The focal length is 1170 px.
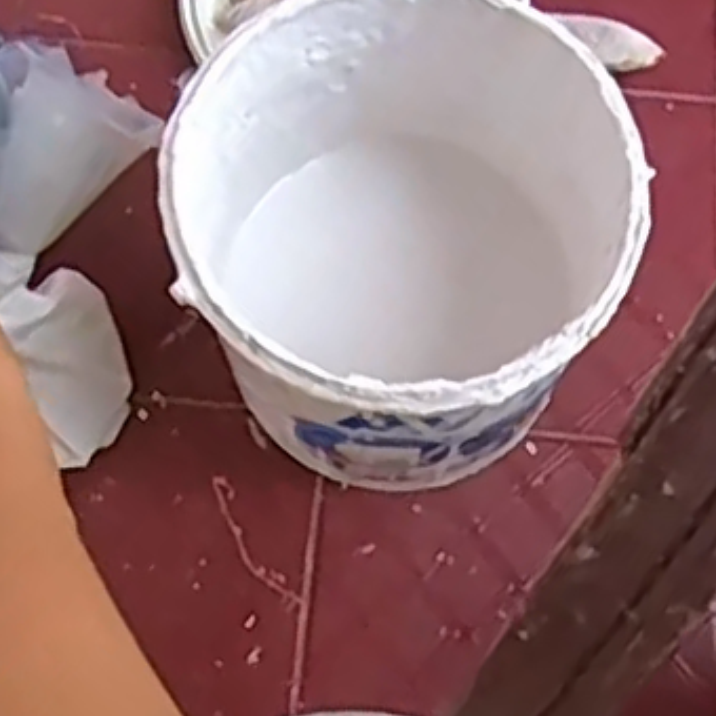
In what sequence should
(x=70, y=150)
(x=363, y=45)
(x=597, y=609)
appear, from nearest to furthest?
(x=597, y=609) → (x=363, y=45) → (x=70, y=150)

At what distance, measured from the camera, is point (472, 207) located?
0.58 m

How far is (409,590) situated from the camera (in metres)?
0.58

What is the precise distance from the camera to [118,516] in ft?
1.94

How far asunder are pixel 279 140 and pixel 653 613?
13.00 inches

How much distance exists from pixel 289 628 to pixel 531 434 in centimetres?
15.2

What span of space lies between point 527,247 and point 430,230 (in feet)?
0.16

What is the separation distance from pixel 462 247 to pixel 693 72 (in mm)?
189

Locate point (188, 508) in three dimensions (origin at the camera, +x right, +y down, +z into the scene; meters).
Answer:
(-0.083, 0.074, 0.590)

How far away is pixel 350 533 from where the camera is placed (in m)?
0.59

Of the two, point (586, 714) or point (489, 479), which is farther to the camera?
point (489, 479)

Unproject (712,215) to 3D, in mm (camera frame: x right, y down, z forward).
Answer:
(194, -78, 631)

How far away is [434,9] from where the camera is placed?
473mm

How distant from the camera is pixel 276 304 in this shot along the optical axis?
58.4 cm

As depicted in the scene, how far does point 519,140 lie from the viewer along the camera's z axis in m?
0.54

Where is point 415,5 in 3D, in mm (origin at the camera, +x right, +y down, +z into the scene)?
(24, -145, 474)

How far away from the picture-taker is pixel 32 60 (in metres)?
0.57

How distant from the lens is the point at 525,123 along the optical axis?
52.8cm

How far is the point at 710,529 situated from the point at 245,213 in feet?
1.13

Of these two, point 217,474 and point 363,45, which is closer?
point 363,45

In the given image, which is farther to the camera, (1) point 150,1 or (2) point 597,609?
(1) point 150,1

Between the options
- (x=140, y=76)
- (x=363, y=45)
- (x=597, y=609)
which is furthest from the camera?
(x=140, y=76)

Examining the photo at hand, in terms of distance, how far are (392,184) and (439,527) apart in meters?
0.17
